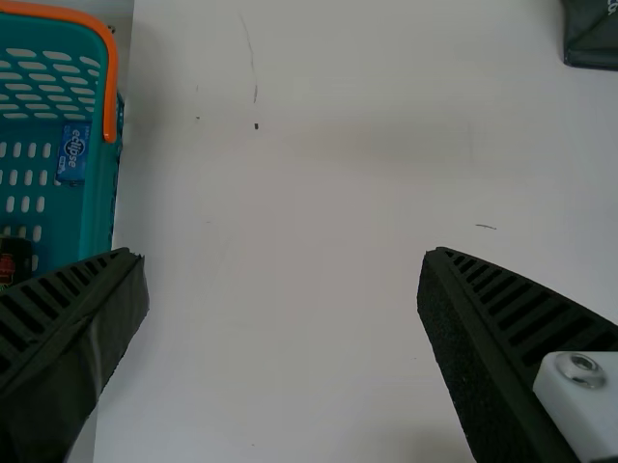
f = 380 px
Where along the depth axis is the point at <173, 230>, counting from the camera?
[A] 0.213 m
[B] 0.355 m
B
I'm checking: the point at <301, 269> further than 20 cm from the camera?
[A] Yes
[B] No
A
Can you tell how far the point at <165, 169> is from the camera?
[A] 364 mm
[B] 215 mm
A
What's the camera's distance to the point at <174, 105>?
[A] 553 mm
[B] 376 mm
B
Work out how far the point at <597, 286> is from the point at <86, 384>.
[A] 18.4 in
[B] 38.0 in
A
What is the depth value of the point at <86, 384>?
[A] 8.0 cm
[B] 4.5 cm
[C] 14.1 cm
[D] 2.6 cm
A
